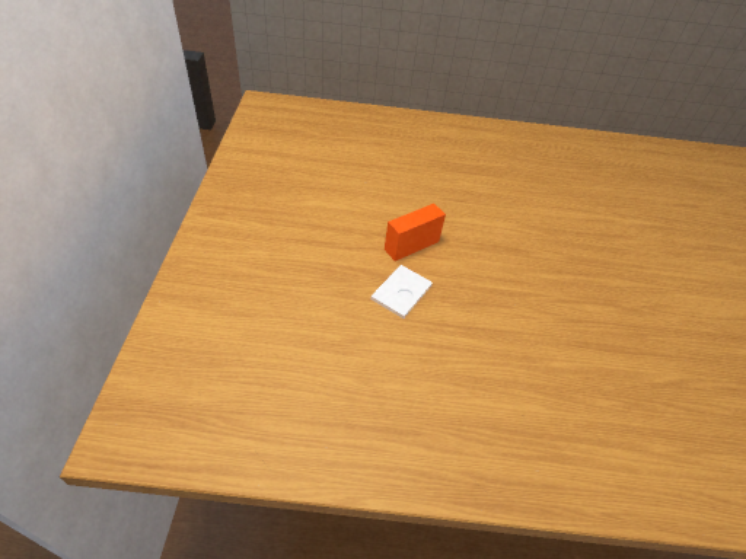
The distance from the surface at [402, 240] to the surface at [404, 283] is 7 centimeters.
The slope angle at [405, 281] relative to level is 1°.
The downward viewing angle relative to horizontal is 49°.
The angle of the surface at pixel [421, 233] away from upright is 1°.
